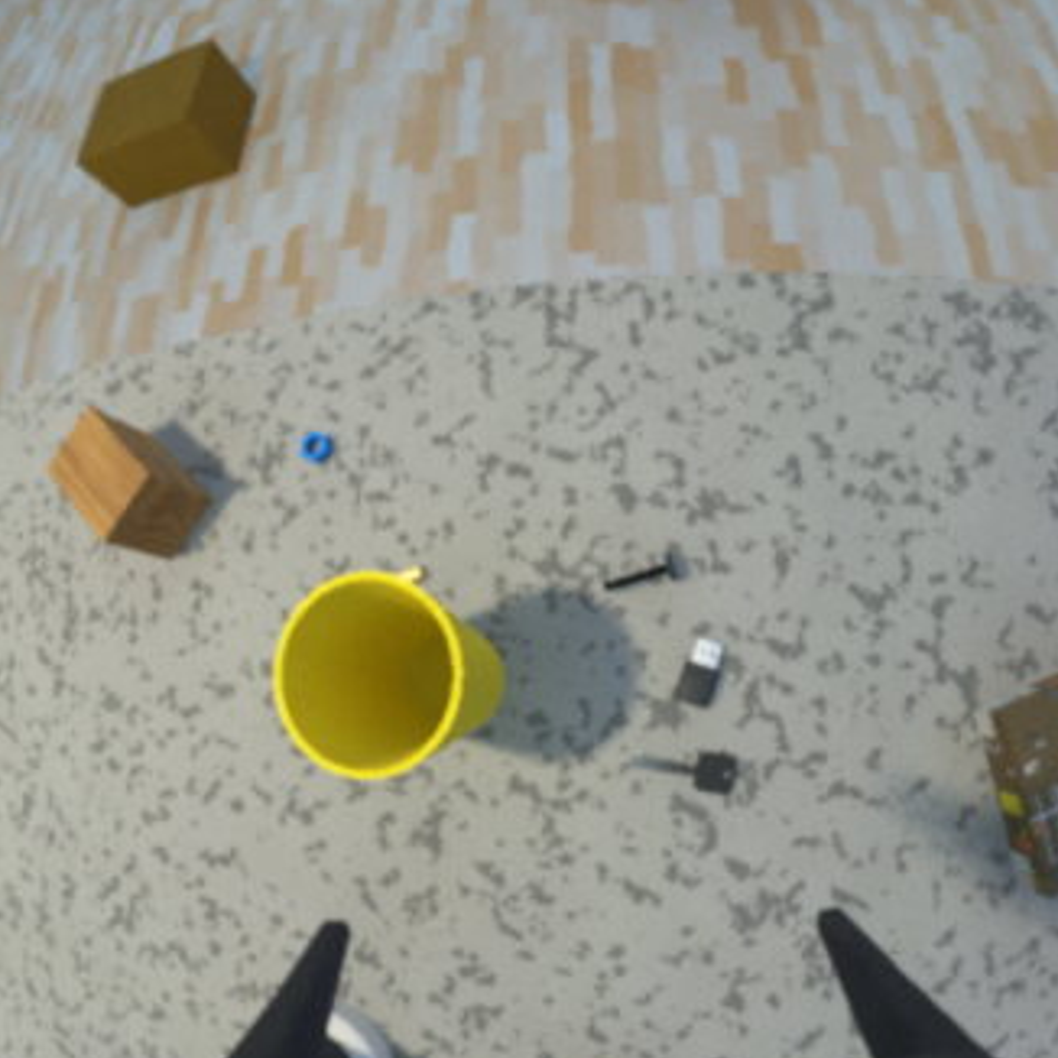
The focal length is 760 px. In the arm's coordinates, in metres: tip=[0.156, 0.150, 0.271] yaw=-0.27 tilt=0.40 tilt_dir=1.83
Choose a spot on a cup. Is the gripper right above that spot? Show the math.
Cup: at (381, 676)
Going straight down, the gripper lands at: (656, 777)
Error right in the image ≈ -0.133 m
Error up in the image ≈ 0.052 m
Image right, in the arm's axes = (cos(yaw), sin(yaw)) = (cos(-0.27), sin(-0.27)) = (0.964, -0.267)
Image up, in the arm's axes = (-sin(yaw), cos(yaw)) = (0.267, 0.964)
Move = error right * image right + error up * image up = -0.133 * (0.964, -0.267) + 0.052 * (0.267, 0.964) = (-0.114, 0.086) m
Goal = tip + move = (0.156, 0.150) + (-0.114, 0.086) = (0.042, 0.236) m
Length of the move = sqrt((-0.114)^2 + 0.086^2) = 0.143 m
Lined up (within 0.02 m)? 0.143 >= 0.02, so no
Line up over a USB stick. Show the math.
USB stick: at (699, 676)
Going straight down, the gripper lands at: (656, 777)
Error right in the image ≈ 0.022 m
Error up in the image ≈ 0.050 m
Image right, in the arm's axes = (cos(yaw), sin(yaw)) = (cos(-0.27), sin(-0.27)) = (0.964, -0.267)
Image up, in the arm's axes = (-sin(yaw), cos(yaw)) = (0.267, 0.964)
Move = error right * image right + error up * image up = 0.022 * (0.964, -0.267) + 0.050 * (0.267, 0.964) = (0.035, 0.042) m
Goal = tip + move = (0.156, 0.150) + (0.035, 0.042) = (0.191, 0.192) m
Length of the move = sqrt(0.035^2 + 0.042^2) = 0.055 m
Lined up before the move (within 0.02 m)? 0.055 >= 0.02, so no
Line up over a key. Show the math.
Key: at (702, 770)
Going straight down, the gripper lands at: (656, 777)
Error right in the image ≈ 0.023 m
Error up in the image ≈ 0.003 m
Image right, in the arm's axes = (cos(yaw), sin(yaw)) = (cos(-0.27), sin(-0.27)) = (0.964, -0.267)
Image up, in the arm's axes = (-sin(yaw), cos(yaw)) = (0.267, 0.964)
Move = error right * image right + error up * image up = 0.023 * (0.964, -0.267) + 0.003 * (0.267, 0.964) = (0.023, -0.003) m
Goal = tip + move = (0.156, 0.150) + (0.023, -0.003) = (0.179, 0.147) m
Length of the move = sqrt(0.023^2 + (-0.003)^2) = 0.023 m
Lined up before the move (within 0.02 m)? 0.023 >= 0.02, so no
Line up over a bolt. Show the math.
Bolt: at (644, 576)
Going straight down, the gripper lands at: (656, 777)
Error right in the image ≈ -0.004 m
Error up in the image ≈ 0.100 m
Image right, in the arm's axes = (cos(yaw), sin(yaw)) = (cos(-0.27), sin(-0.27)) = (0.964, -0.267)
Image up, in the arm's axes = (-sin(yaw), cos(yaw)) = (0.267, 0.964)
Move = error right * image right + error up * image up = -0.004 * (0.964, -0.267) + 0.100 * (0.267, 0.964) = (0.023, 0.097) m
Goal = tip + move = (0.156, 0.150) + (0.023, 0.097) = (0.179, 0.247) m
Length of the move = sqrt(0.023^2 + 0.097^2) = 0.100 m
Lined up before the move (within 0.02 m)? 0.100 >= 0.02, so no
